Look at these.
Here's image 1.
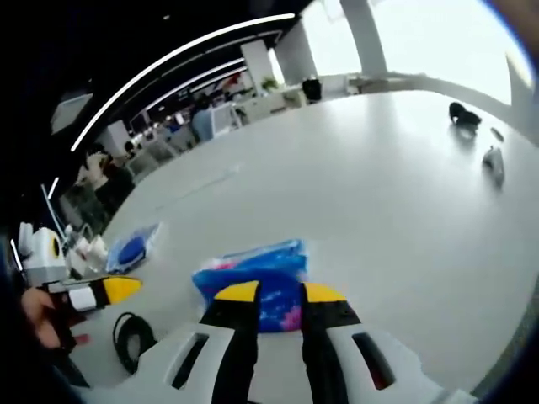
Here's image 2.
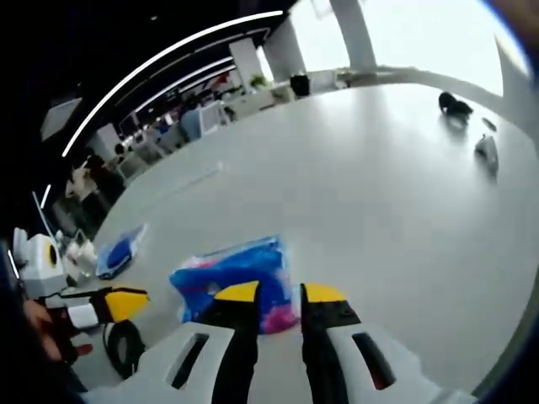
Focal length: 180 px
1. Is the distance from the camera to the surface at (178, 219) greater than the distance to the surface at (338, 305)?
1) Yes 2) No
1
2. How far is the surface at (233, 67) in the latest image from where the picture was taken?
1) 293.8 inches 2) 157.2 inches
2
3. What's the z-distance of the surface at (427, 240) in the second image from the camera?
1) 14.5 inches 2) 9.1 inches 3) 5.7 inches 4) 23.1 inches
3
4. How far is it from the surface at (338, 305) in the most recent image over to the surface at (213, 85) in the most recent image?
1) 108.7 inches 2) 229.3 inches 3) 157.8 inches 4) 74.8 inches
2
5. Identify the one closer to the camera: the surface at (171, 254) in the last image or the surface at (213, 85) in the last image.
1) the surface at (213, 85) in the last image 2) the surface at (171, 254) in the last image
2
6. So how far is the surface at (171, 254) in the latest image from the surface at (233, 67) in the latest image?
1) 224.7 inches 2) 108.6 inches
1
